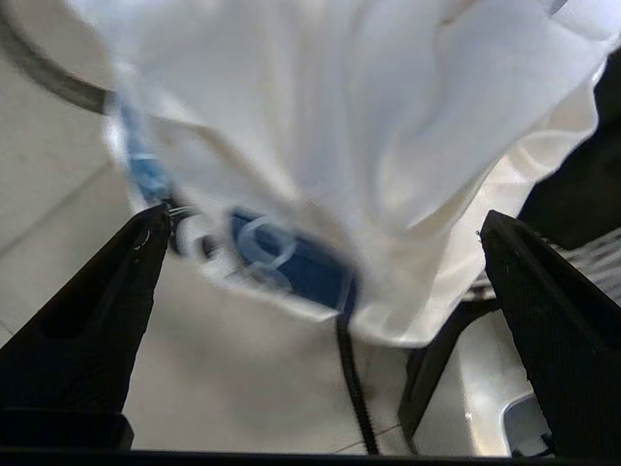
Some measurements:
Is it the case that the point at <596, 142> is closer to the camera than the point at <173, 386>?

Yes.

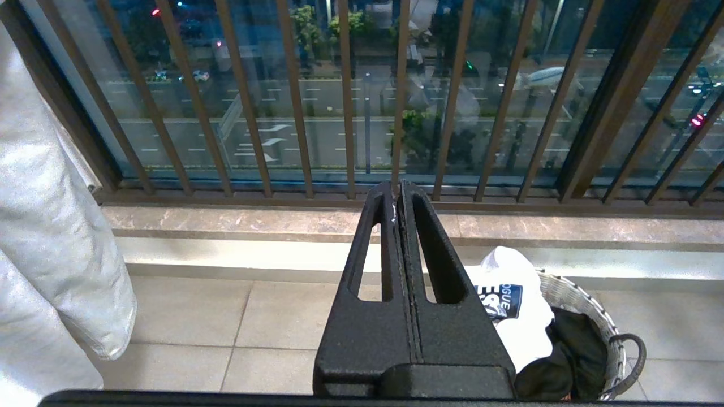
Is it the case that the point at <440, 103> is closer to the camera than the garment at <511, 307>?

No.

